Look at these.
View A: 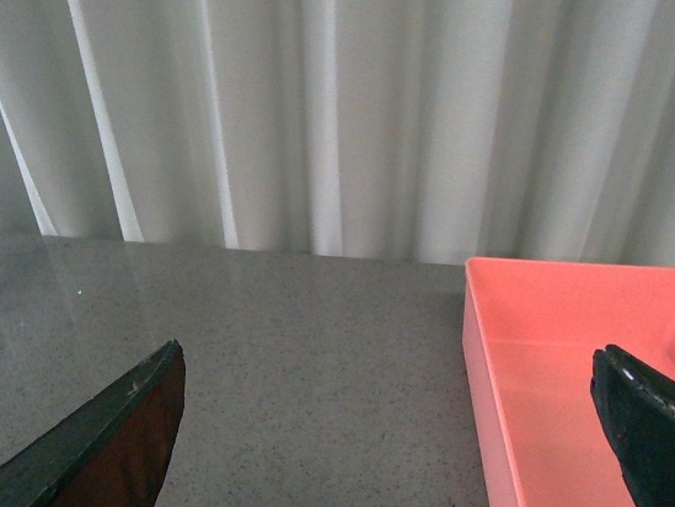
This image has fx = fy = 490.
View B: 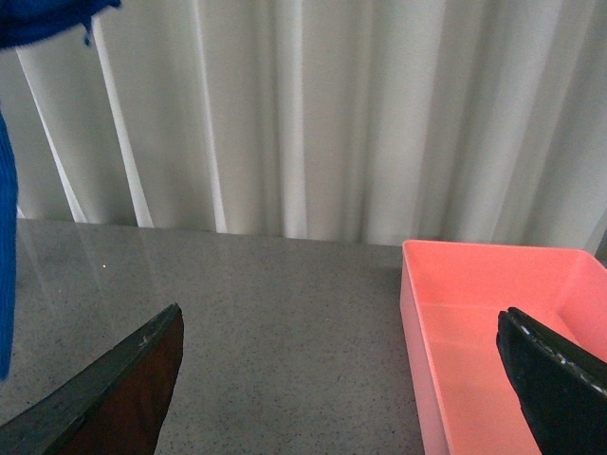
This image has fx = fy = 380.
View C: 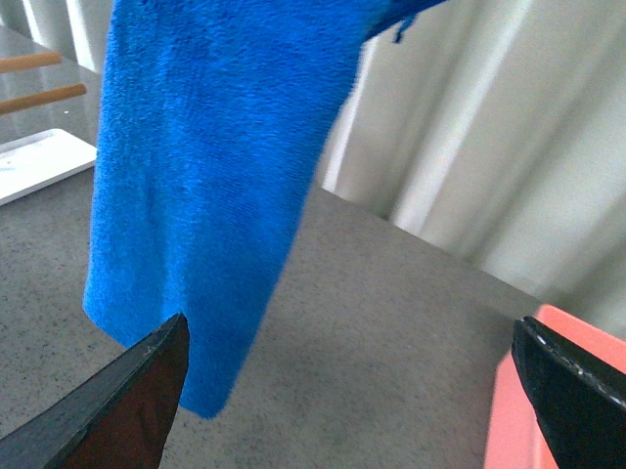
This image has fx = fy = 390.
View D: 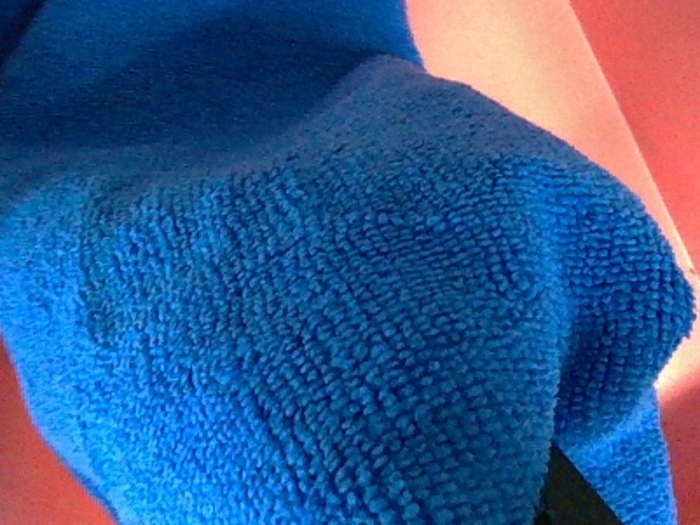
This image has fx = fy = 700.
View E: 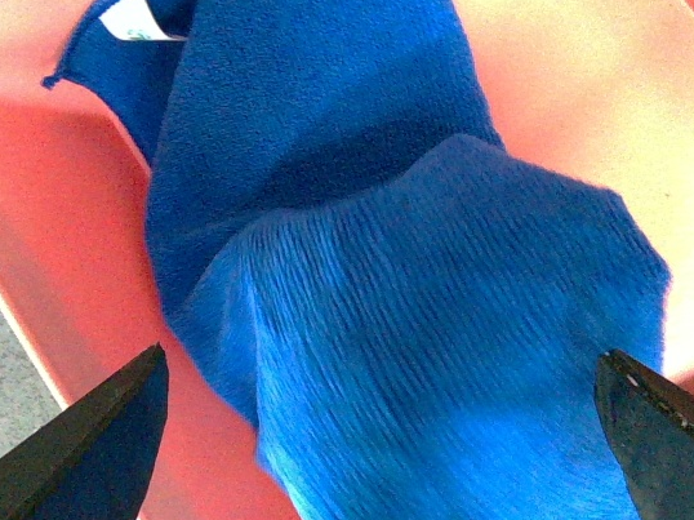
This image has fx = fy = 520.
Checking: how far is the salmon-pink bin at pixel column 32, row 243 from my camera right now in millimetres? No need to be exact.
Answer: Approx. 159 mm.
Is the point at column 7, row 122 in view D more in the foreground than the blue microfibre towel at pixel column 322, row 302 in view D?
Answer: No.
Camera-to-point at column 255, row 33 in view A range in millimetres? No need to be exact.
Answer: Approx. 598 mm.
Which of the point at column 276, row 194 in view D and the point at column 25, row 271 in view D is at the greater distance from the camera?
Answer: The point at column 25, row 271 in view D.
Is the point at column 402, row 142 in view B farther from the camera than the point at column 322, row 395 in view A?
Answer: Yes.
